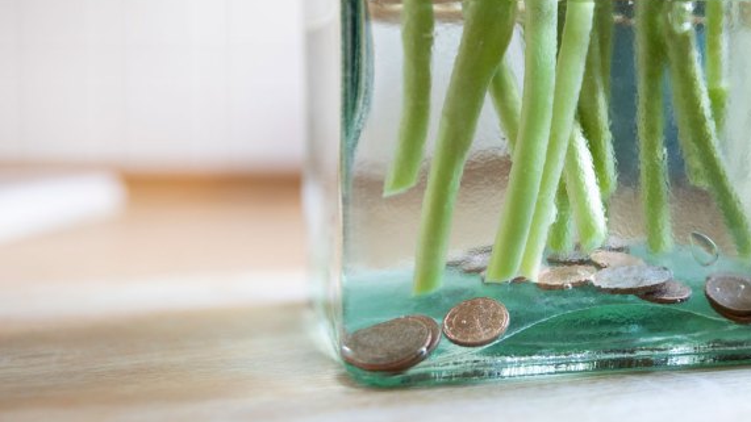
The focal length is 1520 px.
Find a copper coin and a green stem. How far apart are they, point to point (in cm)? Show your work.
Copper coin: pixel (391, 343), depth ≈ 33.5 cm
Green stem: pixel (571, 41), depth ≈ 33.7 cm
Gap across the image ≈ 7.8 cm
Depth gap = 33.7 - 33.5 = 0.2 cm
Distance = √(gap across the image² + depth gap²) = √(7.8² + 0.2²) = 7.8 cm
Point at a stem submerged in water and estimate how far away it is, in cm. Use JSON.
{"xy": [413, 37], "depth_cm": 33.4}
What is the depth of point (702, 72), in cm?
35.2
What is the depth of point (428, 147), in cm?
33.8
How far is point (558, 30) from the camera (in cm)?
33.7
